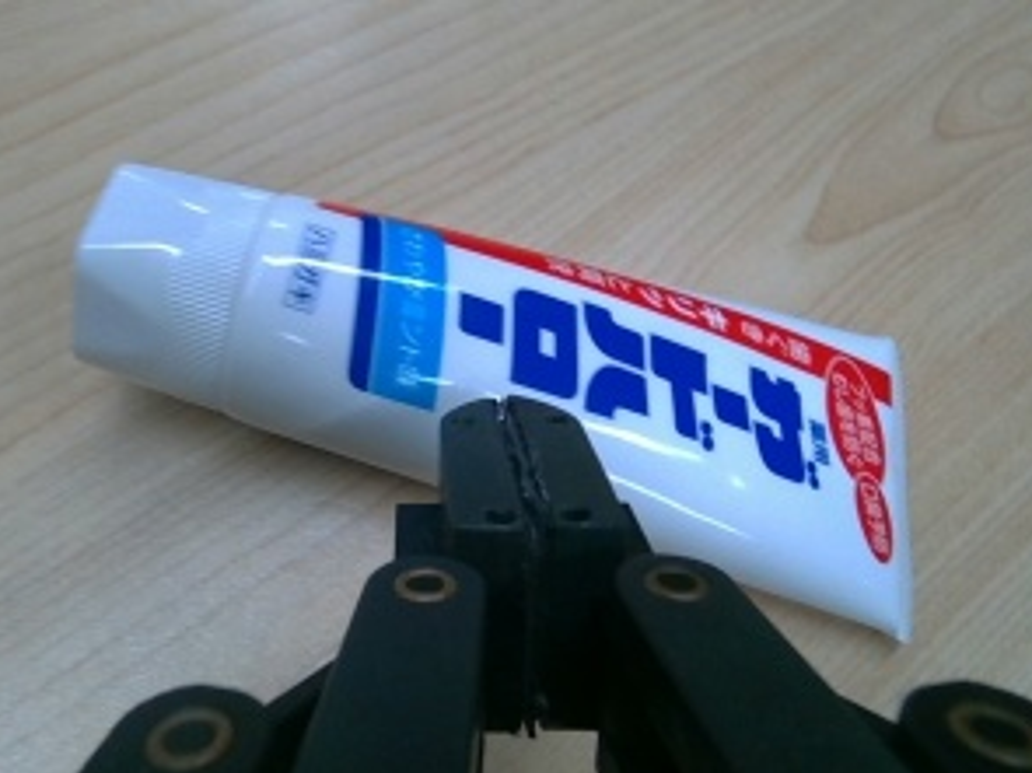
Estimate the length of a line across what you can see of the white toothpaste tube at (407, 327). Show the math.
Real span ≈ 14.8 cm
Endpoints: (90, 223), (903, 492)
Apparent span = √((903 - 90)² + (492 - 223)²) = 856 px
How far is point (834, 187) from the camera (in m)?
0.184
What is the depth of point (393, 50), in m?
0.188
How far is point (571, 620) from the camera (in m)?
0.077
